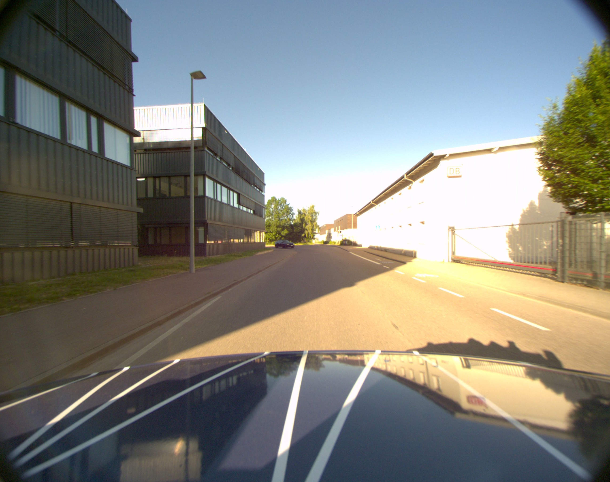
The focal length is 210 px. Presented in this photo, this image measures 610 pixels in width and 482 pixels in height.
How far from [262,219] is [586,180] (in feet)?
93.0

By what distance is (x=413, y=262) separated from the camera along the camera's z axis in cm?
1458

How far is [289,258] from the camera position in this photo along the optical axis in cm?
1916

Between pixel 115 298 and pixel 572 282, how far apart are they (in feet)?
44.4

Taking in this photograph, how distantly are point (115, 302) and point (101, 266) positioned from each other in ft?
13.3

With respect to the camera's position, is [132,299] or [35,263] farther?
[35,263]

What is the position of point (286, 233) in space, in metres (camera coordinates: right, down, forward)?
(-5.46, -2.72, 60.69)

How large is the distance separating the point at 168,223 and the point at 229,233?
5005 millimetres

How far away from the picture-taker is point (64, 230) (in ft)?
23.3

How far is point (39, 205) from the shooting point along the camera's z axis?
6498 mm

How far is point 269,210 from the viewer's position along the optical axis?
198 ft

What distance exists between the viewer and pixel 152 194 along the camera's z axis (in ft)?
52.9

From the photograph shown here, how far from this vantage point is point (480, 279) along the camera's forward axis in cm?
846

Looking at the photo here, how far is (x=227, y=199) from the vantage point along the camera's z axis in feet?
64.4

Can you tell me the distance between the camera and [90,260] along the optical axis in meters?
7.97

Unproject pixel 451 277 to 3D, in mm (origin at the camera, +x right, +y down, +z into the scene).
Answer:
(6261, 1485, 9248)

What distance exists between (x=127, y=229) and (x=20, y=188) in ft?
11.2

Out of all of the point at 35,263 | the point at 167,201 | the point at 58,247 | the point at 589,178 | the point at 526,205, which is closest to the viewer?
the point at 589,178

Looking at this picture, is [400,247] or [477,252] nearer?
[477,252]

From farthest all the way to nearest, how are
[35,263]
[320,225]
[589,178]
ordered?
[320,225]
[35,263]
[589,178]

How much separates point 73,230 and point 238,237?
46.8 ft

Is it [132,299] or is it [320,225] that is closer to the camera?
[132,299]

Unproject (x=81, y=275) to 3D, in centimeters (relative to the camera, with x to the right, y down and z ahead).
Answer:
(-804, 116, 767)
